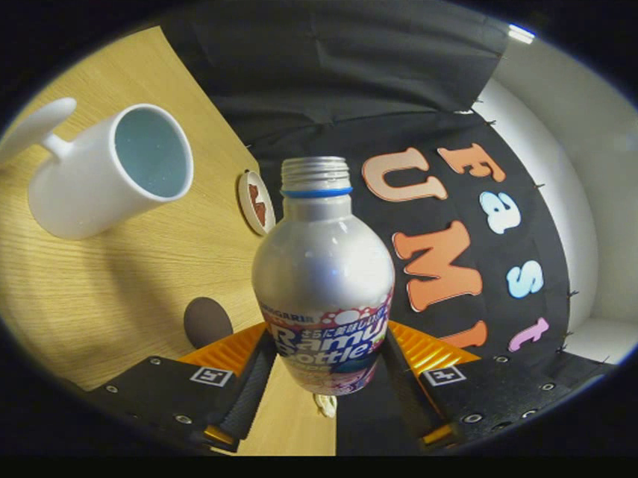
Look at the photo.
How far is it from the spot at (451, 185) over to the spot at (230, 344) in cm? Tell me briefly.
Roughly 93.8 centimeters.
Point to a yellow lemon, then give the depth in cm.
I'd need a view that shows the yellow lemon, and this one doesn't.
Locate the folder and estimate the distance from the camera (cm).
I can't see the folder here.
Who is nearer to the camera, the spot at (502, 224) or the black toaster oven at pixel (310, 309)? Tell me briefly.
There isn't a black toaster oven in this view.
Does the silver bottle at pixel (323, 273) lie beyond 6 centimeters of the camera? True or false?
true
which one closer to camera, the spot at (153, 228) or the black cloth wall at pixel (345, 71)? Tell me briefly.
Going with the spot at (153, 228).
